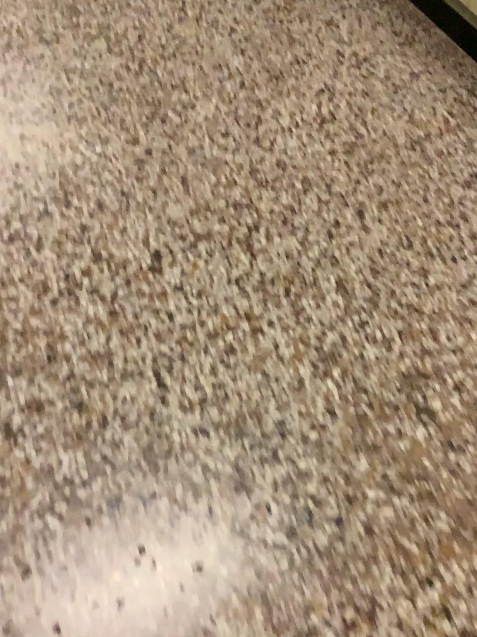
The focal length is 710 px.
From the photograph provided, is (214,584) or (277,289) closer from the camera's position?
(214,584)

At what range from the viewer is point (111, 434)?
137 centimetres

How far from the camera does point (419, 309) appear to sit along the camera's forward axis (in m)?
1.64

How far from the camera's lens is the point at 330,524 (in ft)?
4.18

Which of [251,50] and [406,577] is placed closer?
[406,577]

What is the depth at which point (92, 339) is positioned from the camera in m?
1.52

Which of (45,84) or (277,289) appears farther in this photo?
(45,84)

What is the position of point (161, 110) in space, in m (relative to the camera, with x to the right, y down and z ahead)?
(-0.23, -0.61, 2.12)

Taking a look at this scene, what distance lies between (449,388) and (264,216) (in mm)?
648

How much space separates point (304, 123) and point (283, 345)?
2.81ft

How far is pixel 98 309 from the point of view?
5.18 ft

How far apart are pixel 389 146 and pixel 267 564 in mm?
1310

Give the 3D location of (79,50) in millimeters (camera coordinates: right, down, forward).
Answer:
(-511, -855, 2305)

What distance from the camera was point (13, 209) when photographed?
1.78 metres

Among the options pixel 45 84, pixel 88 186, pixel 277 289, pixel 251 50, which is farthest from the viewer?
pixel 251 50

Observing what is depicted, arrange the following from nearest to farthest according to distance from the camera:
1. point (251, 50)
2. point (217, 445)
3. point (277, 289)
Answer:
point (217, 445), point (277, 289), point (251, 50)

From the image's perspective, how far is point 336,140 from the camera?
6.79ft

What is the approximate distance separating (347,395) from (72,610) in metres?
0.67

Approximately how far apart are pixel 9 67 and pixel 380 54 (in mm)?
1200

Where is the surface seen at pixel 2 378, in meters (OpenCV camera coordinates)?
(-0.48, 0.12, 1.43)

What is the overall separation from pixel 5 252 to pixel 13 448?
1.78ft

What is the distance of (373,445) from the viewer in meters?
1.39

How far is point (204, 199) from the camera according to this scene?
6.08 feet
